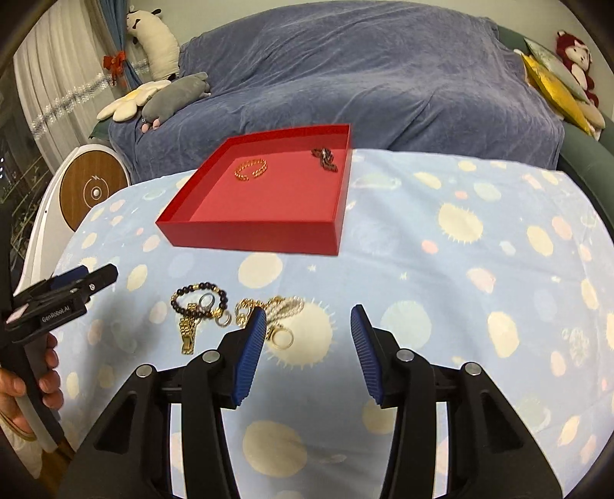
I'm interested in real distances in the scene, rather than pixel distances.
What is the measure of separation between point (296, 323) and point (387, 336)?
0.429 ft

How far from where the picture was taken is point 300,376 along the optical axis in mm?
174

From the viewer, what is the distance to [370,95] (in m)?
0.663

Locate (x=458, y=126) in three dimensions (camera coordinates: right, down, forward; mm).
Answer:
(528, -431, 620)

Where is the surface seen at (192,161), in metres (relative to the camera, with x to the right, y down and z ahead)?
(-0.519, -0.400, 0.928)

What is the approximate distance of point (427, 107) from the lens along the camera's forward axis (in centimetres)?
62.8

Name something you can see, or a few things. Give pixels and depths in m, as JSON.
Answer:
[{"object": "red tray", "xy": [253, 232], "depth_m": 0.243}]

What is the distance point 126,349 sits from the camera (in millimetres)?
205

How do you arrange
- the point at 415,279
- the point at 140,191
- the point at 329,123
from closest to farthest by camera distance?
1. the point at 415,279
2. the point at 140,191
3. the point at 329,123

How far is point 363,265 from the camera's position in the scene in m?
0.234

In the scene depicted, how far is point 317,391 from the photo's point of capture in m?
0.164

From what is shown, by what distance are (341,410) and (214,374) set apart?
0.425 ft

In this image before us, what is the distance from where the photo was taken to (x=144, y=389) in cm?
5.3

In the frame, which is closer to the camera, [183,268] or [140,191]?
[183,268]

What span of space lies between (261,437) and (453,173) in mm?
418

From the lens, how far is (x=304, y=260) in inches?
9.92

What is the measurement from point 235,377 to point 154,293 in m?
0.256

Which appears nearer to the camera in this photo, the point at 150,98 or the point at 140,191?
the point at 140,191
